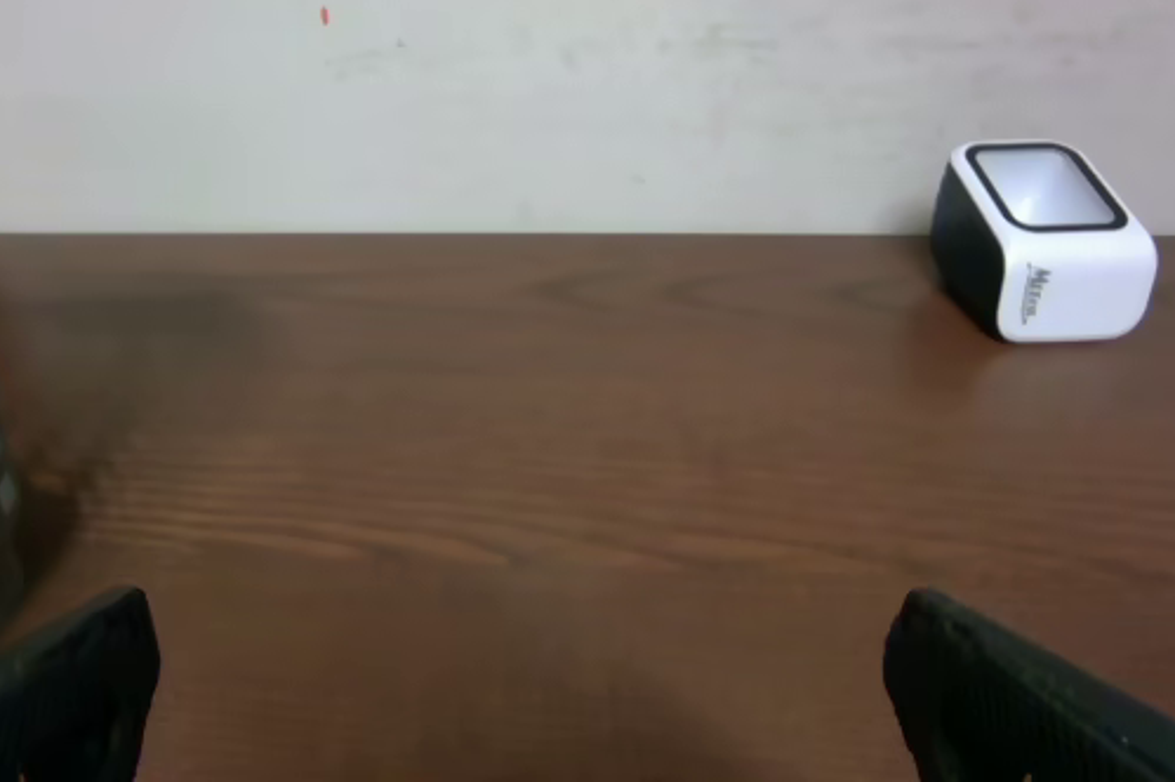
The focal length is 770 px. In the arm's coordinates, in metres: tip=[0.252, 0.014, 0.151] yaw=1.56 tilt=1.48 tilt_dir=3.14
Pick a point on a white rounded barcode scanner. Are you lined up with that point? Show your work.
White rounded barcode scanner: pixel (1044, 250)
Going straight down, the gripper lands: below the image
Gap right in the image ≈ 0.286 m
Gap up in the image ≈ 0.325 m
Image right, in the arm's axes = (cos(yaw), sin(yaw)) = (cos(1.56), sin(1.56)) = (0.011, 1.000)
Image up, in the arm's axes = (-sin(yaw), cos(yaw)) = (-1.000, 0.011)
Move = gap right × image right + gap up × image up = 0.286 × (0.011, 1.000) + 0.325 × (-1.000, 0.011) = (-0.322, 0.290) m
New position = tip + move = (0.252, 0.014) + (-0.322, 0.290) = (-0.070, 0.304) m
Length of the move = √((-0.322)² + 0.290²) = 0.433 m
Lined up (within 0.02 m)? 0.433 ≥ 0.02, so no
